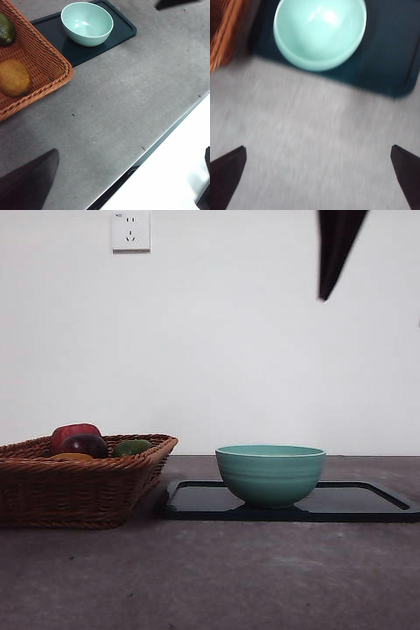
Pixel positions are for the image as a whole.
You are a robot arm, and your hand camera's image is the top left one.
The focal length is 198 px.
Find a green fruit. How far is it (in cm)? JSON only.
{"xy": [0, 27], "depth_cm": 39.1}
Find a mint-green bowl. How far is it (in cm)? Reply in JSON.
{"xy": [86, 22], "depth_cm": 52.4}
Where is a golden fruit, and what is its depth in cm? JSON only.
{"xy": [12, 78], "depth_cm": 35.0}
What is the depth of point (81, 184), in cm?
34.6
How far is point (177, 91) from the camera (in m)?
0.510
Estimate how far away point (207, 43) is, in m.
0.646
